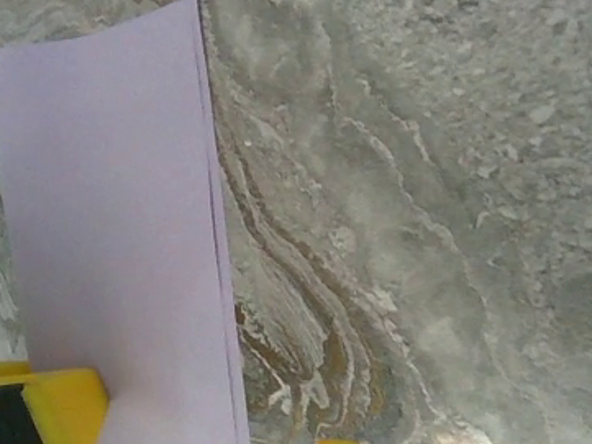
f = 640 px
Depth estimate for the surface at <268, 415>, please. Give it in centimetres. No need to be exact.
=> 16 centimetres
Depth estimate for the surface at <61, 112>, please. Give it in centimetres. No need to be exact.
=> 21 centimetres
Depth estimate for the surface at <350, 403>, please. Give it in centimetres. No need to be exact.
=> 14 centimetres
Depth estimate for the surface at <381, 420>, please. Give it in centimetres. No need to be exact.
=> 14 centimetres
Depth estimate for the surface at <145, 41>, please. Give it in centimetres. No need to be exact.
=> 17 centimetres
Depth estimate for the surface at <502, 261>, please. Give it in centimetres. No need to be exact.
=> 12 centimetres
